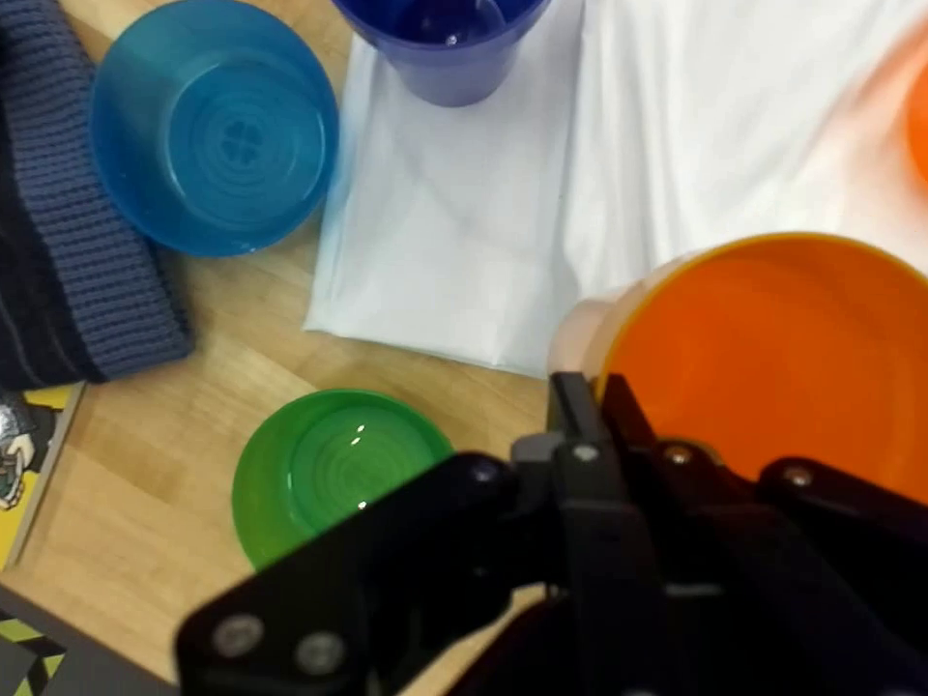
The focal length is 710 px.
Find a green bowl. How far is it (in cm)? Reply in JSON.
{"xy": [343, 443], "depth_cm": 39.7}
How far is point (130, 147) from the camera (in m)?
0.362
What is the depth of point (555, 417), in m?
0.154
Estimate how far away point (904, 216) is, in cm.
36.7
